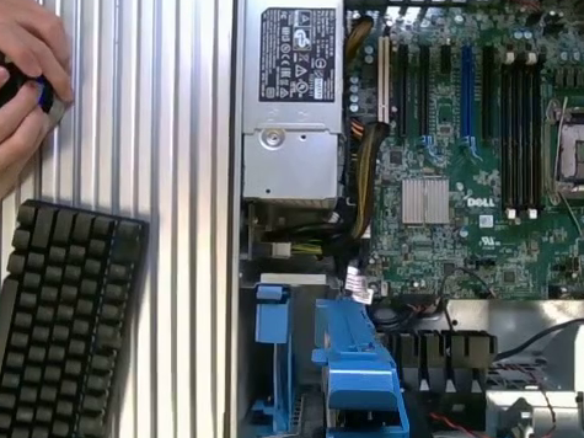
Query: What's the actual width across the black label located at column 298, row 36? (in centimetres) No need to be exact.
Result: About 5cm, judging by the image.
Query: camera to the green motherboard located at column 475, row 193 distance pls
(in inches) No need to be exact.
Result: About 18in from the camera.
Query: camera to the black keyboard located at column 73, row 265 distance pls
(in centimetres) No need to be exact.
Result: Around 45cm.
